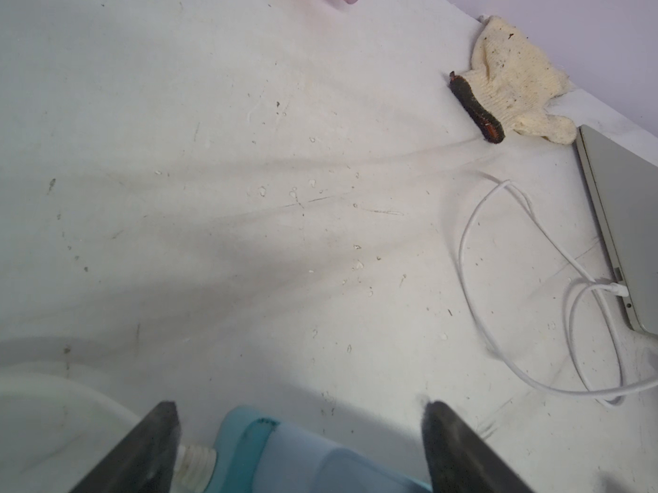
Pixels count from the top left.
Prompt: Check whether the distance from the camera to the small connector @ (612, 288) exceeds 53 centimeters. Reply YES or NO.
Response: NO

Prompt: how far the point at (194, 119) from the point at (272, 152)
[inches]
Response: Around 1.9 inches, point to point.

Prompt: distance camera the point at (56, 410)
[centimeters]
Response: Somewhere near 11.2 centimeters.

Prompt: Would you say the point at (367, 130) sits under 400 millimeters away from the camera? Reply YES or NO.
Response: YES

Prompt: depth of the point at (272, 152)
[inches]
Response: It's roughly 7.5 inches from the lens.

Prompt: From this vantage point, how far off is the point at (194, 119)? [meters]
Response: Somewhere near 0.173 meters.

